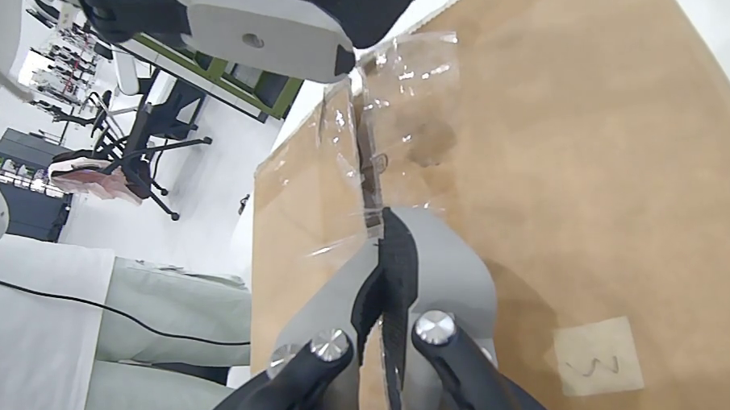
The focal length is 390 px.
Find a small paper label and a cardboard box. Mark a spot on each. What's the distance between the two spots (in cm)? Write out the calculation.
Small paper label: pixel (598, 359), depth ≈ 10.0 cm
Cardboard box: pixel (634, 221), depth ≈ 10.2 cm
Difference in the image plane ≈ 3.9 cm
Depth difference = 10.2 − 10.0 = 0.2 cm
Total distance = √(difference in the image plane² + depth difference²) = √(3.9² + 0.2²) = 3.9 cm
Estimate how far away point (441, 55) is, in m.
0.17
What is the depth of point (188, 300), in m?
0.73
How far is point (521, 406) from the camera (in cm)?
7.4
